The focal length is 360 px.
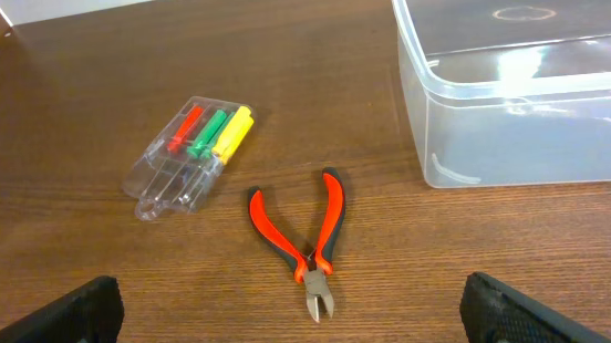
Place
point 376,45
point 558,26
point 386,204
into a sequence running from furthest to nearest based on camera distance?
point 376,45, point 558,26, point 386,204

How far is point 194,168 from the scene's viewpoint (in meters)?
0.295

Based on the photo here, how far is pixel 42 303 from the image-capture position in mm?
247

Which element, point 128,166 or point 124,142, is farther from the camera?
point 124,142

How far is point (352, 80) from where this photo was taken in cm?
35.0

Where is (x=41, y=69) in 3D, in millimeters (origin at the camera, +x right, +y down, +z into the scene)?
(-371, -144, 486)

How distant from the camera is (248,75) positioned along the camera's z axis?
38.6 cm

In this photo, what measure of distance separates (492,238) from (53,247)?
321 mm

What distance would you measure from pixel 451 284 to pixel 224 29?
405mm

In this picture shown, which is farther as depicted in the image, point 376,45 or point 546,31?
point 376,45

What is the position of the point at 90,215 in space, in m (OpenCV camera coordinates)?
(-0.180, 0.037, 0.294)

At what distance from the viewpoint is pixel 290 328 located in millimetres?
211

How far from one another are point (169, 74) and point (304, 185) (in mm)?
245

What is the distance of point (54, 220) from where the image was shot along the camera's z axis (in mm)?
296

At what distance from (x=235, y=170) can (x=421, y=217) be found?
0.150 m

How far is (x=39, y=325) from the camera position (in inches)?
2.58

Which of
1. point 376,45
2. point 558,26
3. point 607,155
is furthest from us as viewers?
point 376,45

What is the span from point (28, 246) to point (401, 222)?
293mm

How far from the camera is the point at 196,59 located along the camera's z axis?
42.8 centimetres

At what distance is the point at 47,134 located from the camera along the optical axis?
1.245 feet

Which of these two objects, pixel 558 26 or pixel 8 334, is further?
pixel 558 26

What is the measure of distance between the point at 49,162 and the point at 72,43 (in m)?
0.270

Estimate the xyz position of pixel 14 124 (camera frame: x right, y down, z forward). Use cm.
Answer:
(-34.0, -5.5, 40.4)
